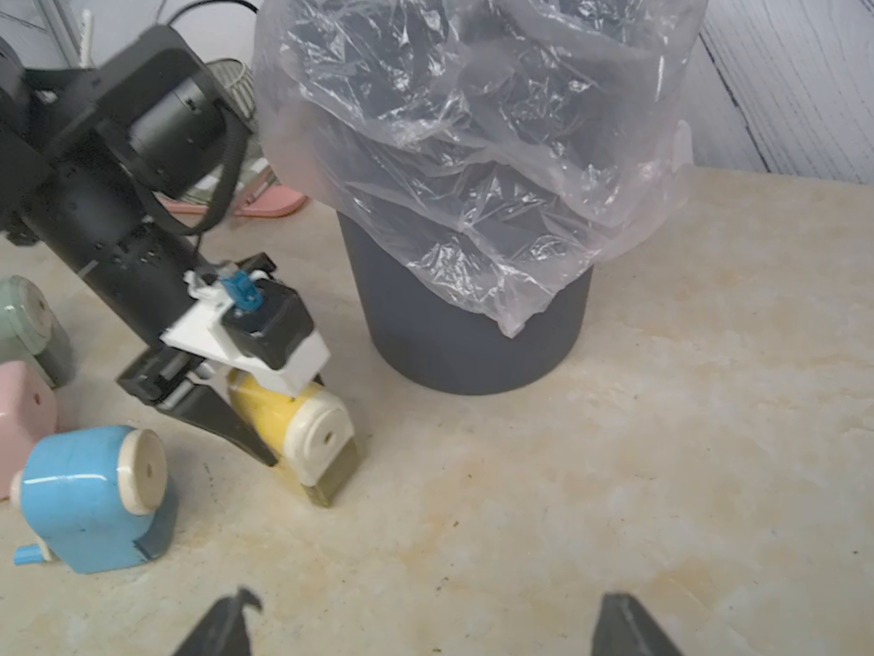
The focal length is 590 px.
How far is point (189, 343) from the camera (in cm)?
30.2
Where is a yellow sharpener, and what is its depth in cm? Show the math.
Location: (303, 426)
Edge pixels: (271, 447), (328, 392)
Apparent size = sqrt((328 - 271)^2 + (447 - 392)^2) = 79 px
Actual size ≈ 4.4 cm
Distance = focal length * actual size / apparent size = 590 * 4.4 / 79 = 32.9 cm
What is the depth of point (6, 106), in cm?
25.8
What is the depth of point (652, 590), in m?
0.34
